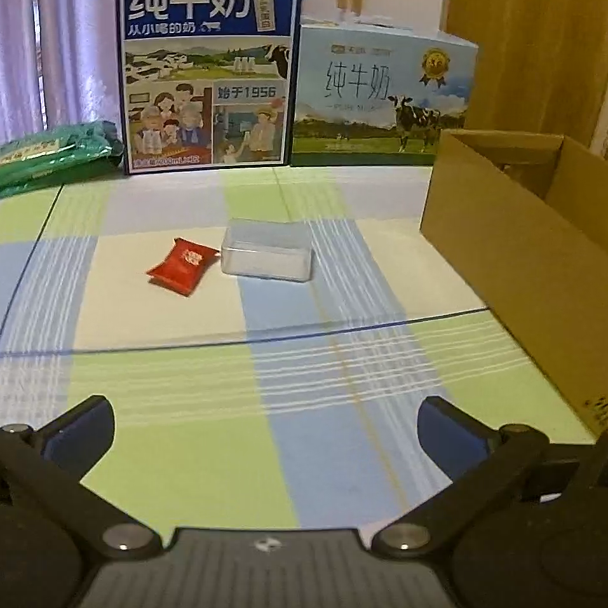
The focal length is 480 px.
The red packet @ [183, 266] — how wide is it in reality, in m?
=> I'd put it at 0.040 meters.
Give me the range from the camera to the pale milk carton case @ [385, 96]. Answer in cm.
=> Its depth is about 60.5 centimeters.
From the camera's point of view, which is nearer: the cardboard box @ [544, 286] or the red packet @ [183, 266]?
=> The cardboard box is in front.
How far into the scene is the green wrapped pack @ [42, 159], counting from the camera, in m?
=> Somewhere near 0.549 meters.
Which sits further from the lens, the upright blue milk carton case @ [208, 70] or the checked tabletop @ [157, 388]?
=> The upright blue milk carton case is further.
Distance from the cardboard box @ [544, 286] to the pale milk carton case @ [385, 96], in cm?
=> I get 37.2 centimeters.
